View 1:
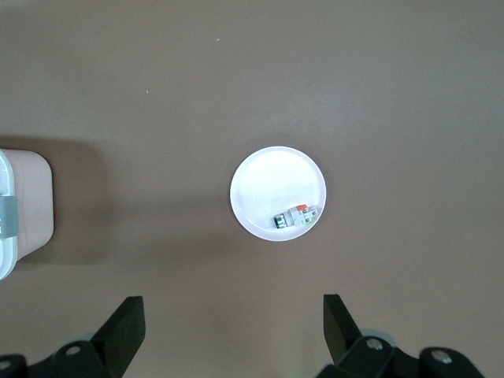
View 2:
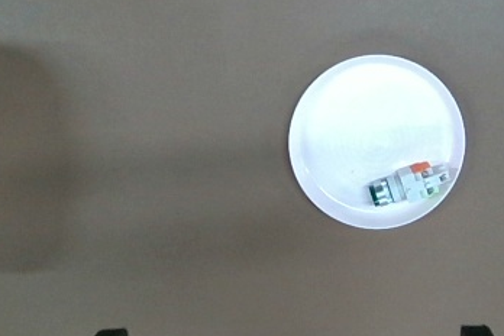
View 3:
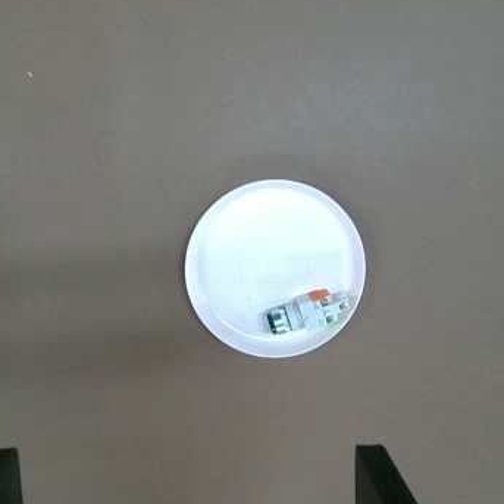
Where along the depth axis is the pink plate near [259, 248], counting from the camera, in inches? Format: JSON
{"estimate_in": 23.5}
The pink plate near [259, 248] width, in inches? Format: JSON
{"estimate_in": 7.3}
